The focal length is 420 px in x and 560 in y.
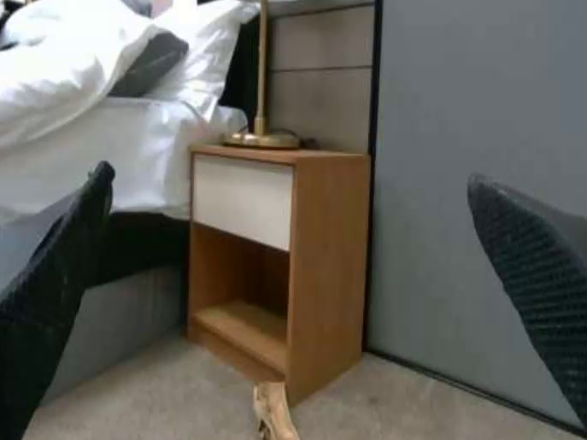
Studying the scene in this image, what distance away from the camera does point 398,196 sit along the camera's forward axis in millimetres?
1134

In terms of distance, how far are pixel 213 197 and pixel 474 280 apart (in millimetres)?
665

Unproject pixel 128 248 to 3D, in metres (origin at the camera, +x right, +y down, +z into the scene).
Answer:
(-0.417, 0.054, 1.027)

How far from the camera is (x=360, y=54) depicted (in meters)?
1.14

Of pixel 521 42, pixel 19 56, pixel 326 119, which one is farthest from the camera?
pixel 326 119

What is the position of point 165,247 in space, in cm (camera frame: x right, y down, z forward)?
(-35.4, 5.7, 112.8)

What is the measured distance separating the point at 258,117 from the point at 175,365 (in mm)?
540

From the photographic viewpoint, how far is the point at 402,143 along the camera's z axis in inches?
43.82

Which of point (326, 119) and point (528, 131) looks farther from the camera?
point (326, 119)

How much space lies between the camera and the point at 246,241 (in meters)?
1.31

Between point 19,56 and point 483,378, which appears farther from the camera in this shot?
point 483,378

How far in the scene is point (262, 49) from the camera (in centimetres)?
110.3

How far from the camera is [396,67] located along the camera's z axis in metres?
1.10

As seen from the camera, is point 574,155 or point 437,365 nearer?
point 574,155

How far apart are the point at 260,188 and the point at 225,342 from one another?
35.6cm

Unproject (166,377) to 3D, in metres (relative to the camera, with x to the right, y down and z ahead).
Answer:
(-0.318, 0.294, 1.028)

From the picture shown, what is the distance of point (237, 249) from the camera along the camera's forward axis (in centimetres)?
129.6

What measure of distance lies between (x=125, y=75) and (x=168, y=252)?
37.2cm

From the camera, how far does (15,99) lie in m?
0.72

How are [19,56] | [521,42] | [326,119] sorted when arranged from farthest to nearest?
[326,119]
[521,42]
[19,56]

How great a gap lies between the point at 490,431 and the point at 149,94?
1.03 metres

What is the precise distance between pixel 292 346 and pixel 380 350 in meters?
0.36

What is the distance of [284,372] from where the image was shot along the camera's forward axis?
97.7 cm
